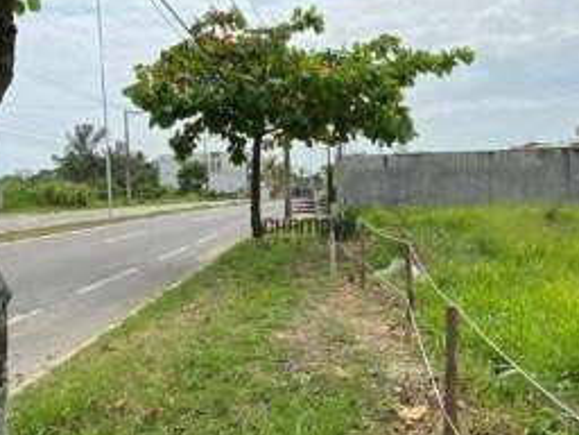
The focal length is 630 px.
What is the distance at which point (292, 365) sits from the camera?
4.88m

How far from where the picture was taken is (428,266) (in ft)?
29.3

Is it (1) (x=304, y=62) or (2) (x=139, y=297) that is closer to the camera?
(2) (x=139, y=297)

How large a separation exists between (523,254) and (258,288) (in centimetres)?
392

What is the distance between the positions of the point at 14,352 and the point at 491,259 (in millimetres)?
6402

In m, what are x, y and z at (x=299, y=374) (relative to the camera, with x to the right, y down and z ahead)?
(0.08, 1.16, 4.63)

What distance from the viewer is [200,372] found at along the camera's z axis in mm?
4744

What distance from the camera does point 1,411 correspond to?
3073 millimetres

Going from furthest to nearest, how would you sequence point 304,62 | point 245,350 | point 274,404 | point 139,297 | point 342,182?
point 342,182
point 304,62
point 139,297
point 245,350
point 274,404

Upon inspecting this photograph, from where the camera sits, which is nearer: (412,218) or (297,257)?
(297,257)

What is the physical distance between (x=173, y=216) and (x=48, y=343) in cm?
2592

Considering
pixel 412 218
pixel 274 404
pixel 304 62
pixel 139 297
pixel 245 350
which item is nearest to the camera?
pixel 274 404

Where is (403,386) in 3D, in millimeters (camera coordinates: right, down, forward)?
(809, 1186, 4394)

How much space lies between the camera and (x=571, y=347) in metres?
4.59

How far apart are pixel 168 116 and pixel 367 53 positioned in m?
4.02

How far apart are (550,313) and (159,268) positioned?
8396 millimetres

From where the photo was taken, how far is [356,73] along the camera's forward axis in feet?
36.9

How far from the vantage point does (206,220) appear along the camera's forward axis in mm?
27653

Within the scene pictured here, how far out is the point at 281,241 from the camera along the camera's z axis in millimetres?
14466

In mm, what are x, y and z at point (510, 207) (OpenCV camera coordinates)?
(5759, -253, 16260)

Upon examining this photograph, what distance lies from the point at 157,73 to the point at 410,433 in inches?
409

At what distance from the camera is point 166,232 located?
21269 millimetres

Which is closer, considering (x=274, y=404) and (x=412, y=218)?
(x=274, y=404)
